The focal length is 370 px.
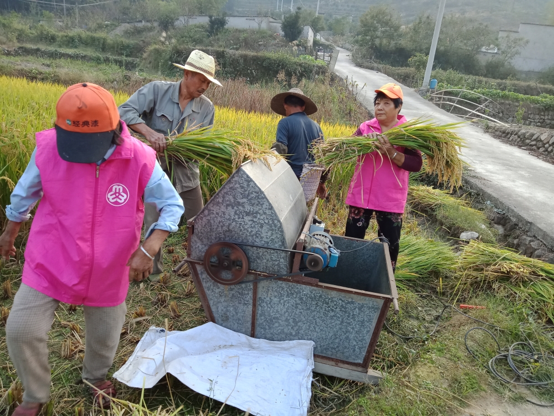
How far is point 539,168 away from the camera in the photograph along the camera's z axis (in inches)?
272

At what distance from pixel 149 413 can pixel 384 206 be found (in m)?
1.97

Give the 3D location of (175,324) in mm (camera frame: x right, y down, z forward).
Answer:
(-687, 788, 2529)

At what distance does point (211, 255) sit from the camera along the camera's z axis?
197cm

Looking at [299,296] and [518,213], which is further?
[518,213]

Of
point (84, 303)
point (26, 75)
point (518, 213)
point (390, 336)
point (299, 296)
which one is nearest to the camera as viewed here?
point (84, 303)

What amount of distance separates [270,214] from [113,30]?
1650 inches

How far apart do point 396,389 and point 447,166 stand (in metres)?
1.56

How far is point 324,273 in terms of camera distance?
108 inches

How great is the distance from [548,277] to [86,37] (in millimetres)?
32092

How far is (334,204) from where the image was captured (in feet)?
14.9

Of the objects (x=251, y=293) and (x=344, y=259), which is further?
(x=344, y=259)

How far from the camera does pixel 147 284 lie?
2.91 meters

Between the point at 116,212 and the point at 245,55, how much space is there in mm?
21614

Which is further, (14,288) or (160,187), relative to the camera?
(14,288)

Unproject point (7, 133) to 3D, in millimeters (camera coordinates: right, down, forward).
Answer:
(-2163, -598, 3004)

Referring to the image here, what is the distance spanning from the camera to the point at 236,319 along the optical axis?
2.18 meters

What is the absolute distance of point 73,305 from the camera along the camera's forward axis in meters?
2.57

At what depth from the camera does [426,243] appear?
12.3 ft

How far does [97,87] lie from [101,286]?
31.7 inches

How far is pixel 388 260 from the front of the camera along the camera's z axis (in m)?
2.32

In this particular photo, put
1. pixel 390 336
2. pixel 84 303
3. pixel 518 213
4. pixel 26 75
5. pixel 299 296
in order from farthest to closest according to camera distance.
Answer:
pixel 26 75, pixel 518 213, pixel 390 336, pixel 299 296, pixel 84 303

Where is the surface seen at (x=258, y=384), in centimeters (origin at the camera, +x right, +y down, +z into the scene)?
(-9, 89, 189)
